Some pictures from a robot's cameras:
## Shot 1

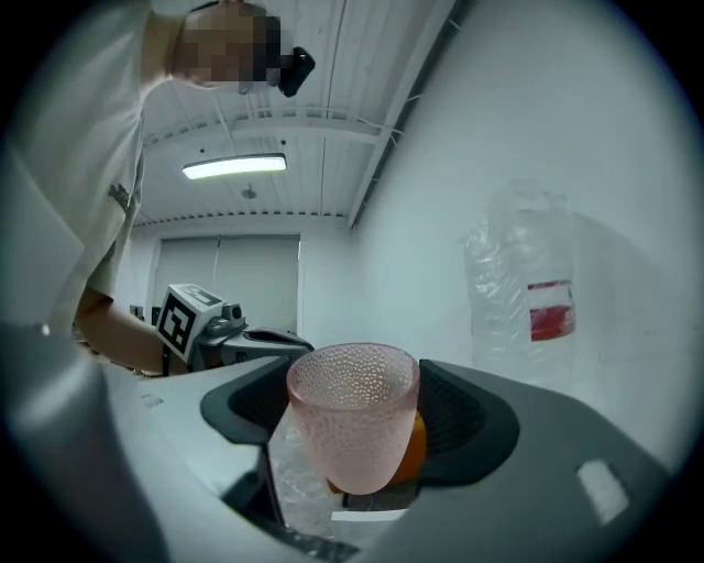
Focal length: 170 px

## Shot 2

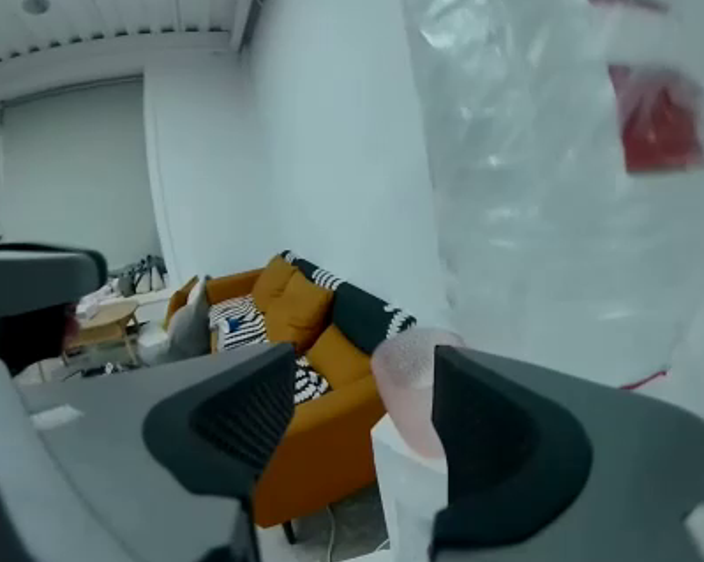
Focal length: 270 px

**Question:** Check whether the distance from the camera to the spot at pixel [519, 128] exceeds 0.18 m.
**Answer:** No

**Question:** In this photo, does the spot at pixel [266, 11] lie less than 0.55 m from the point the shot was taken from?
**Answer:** No

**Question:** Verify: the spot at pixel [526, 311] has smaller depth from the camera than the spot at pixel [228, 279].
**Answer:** Yes

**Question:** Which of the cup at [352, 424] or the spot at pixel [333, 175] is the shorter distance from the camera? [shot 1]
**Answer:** The cup at [352, 424]

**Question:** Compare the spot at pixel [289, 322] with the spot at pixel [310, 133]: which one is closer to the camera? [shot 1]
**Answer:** The spot at pixel [310, 133]

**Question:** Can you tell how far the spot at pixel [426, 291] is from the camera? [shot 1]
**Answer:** Approximately 1.07 m

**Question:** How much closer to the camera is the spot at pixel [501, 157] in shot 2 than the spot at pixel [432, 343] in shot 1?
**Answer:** 0.83 m

